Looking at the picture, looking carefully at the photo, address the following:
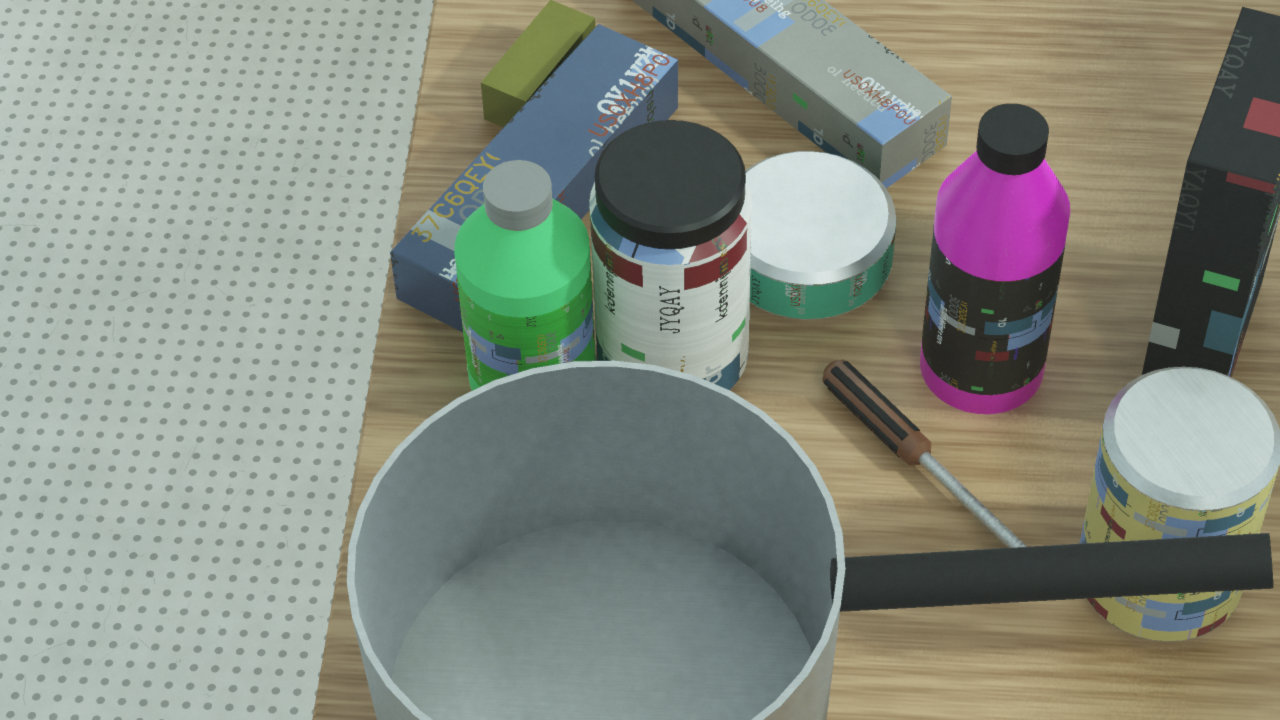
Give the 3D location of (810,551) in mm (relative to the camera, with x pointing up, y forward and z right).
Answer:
(-81, 1135, 72)

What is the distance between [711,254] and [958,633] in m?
0.200

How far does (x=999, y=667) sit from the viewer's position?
3.858 feet

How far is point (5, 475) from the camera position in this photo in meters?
2.127

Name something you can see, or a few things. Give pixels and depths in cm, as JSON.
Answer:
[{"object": "screwdriver", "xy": [904, 438], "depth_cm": 123.4}, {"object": "can", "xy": [817, 235], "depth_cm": 128.4}]

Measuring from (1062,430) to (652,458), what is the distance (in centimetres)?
20.5

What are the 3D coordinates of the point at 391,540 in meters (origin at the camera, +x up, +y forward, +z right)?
(-0.076, 1.135, -0.105)

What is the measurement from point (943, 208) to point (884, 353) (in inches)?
4.76

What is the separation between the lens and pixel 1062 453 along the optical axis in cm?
124.6

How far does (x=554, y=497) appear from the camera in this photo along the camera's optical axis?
1.204m

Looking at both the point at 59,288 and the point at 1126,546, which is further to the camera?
the point at 59,288

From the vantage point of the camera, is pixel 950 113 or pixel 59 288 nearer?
pixel 950 113

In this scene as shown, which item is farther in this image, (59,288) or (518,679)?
(59,288)

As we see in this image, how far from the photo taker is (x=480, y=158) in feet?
4.317

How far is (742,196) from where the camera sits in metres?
1.177

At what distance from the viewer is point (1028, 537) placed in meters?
1.218

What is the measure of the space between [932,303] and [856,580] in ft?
0.659

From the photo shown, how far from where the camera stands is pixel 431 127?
1379mm
